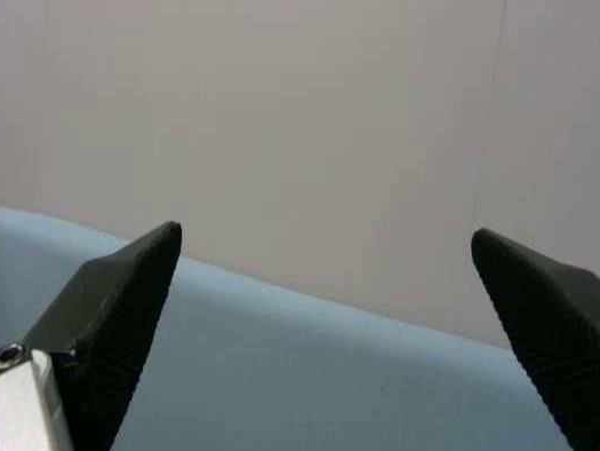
> Give me the range from the camera to the surface at (56,261).
A: 447mm
B: 792mm
C: 2486mm
D: 1403mm
A
> Give me the range from the camera to the surface at (72,148).
A: 539mm
B: 261mm
C: 1114mm
D: 2302mm
A
> Give me the range from the camera to the surface at (136,216).
A: 202mm
B: 524mm
C: 325mm
B
> Give me the range from the camera to the surface at (200,402).
A: 184mm
B: 383mm
B
> Give me the range from the camera to the surface at (217,350).
A: 379mm
B: 249mm
A
